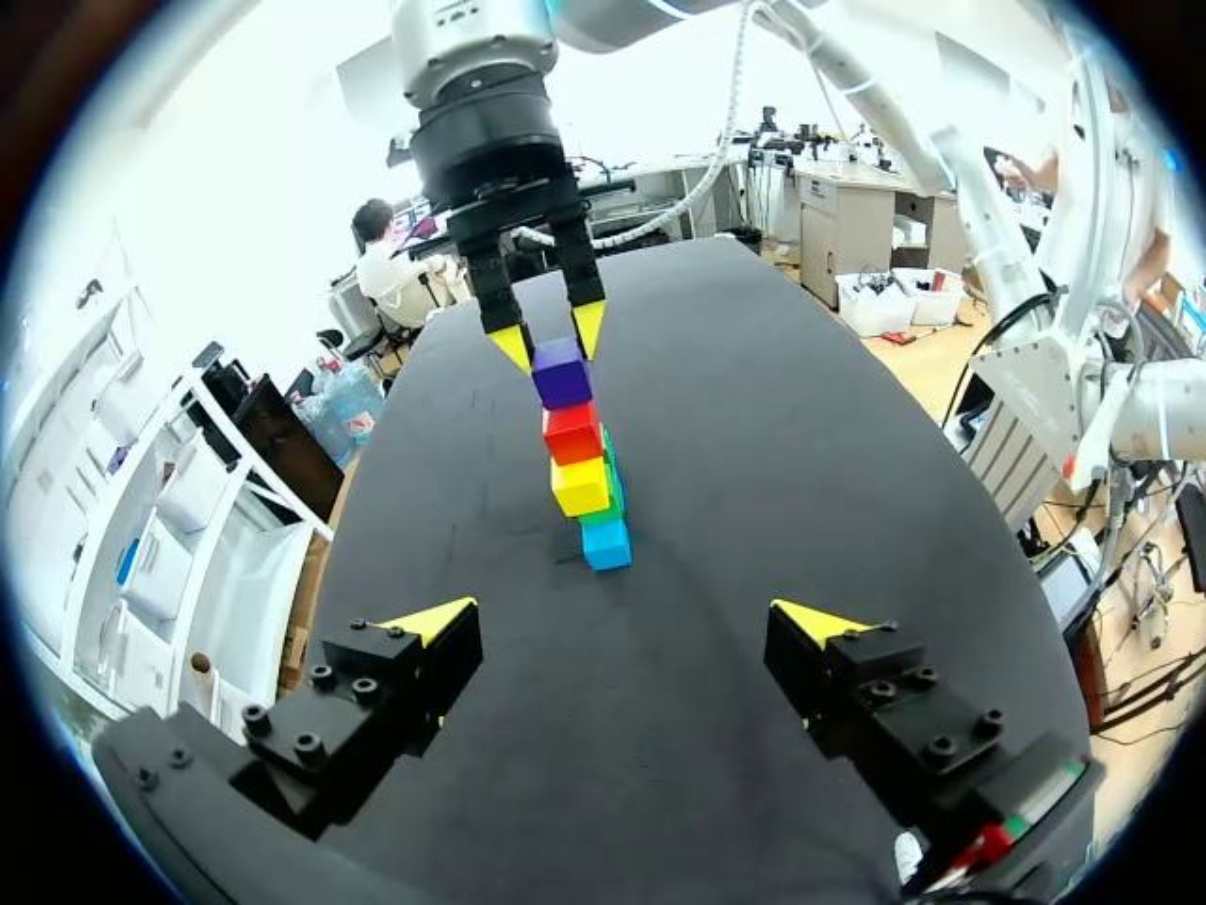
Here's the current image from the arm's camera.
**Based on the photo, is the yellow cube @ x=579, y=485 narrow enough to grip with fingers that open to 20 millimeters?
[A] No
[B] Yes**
[A]

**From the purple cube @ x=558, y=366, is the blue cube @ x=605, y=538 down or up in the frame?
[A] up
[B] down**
[B]

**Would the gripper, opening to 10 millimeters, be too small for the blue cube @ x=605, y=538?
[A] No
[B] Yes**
[B]

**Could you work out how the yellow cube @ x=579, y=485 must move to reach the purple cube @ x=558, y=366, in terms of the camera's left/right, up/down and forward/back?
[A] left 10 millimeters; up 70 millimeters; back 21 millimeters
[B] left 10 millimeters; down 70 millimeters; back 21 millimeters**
[A]

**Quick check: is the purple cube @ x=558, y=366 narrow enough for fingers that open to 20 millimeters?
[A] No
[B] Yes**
[A]

